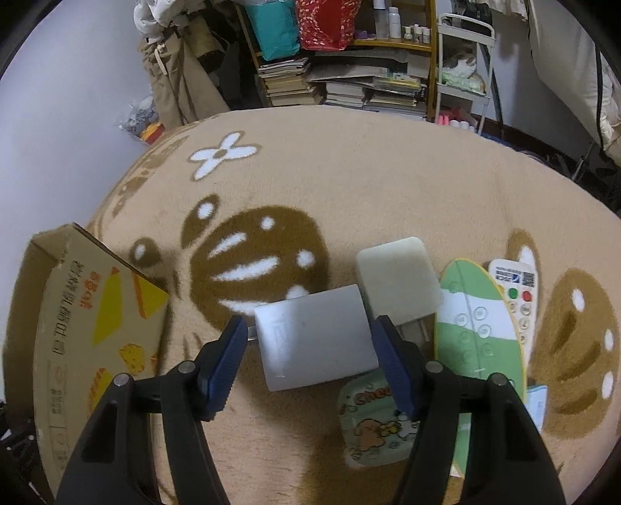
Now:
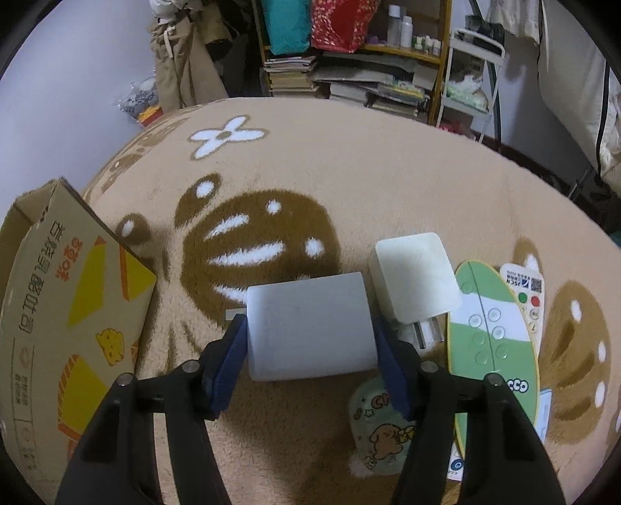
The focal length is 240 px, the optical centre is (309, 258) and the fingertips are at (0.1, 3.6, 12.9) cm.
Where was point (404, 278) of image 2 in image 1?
[387, 284]
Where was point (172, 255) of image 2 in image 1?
[181, 274]
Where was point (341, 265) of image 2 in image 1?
[331, 274]
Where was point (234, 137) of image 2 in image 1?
[229, 155]
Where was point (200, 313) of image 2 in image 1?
[208, 325]
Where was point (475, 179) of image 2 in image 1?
[466, 173]
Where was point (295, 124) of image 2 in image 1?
[286, 136]
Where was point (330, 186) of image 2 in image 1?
[319, 197]
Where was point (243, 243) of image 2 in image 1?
[242, 259]
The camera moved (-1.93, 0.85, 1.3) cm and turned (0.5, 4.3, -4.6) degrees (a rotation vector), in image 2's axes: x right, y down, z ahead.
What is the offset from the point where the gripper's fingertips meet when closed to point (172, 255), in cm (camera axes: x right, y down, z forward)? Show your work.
Same point in image 1: (181, 274)
Lens distortion: large, but it has little effect on this depth
With the camera's turn undone = (181, 274) rotated by (-0.5, -4.3, 4.6) degrees = (156, 265)
Shift in x = 156 - 172 = -16 px
Pixels from centre = 156 - 309 = -153 px
Depth = (focal length × move right - pixels from centre × move ahead) / shift = (240 × (-1.93) - (-153) × 1.3) / (-16) = (-463.2 - (-198.9)) / (-16) = -264.3 / (-16) = 16.5 cm
Right of the camera ≈ -10.7 cm
Down from the camera ≈ -0.2 cm
Offset = (right, down, depth) - fingertips = (-10.7, -0.2, 16.5) - (0.1, 3.6, 12.9) = (-10.8, -3.8, 3.6) cm
Between the fingers? no
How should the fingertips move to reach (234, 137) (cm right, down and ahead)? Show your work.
Same point in image 1: (229, 155)
Lens distortion: too large to triangulate
Depth by eye ≈ 24.0 cm
Right of the camera ≈ -8.6 cm
Down from the camera ≈ -13.8 cm
Offset = (right, down, depth) - fingertips = (-8.6, -13.8, 24.0) - (0.1, 3.6, 12.9) = (-8.7, -17.4, 11.1) cm
Between the fingers? no
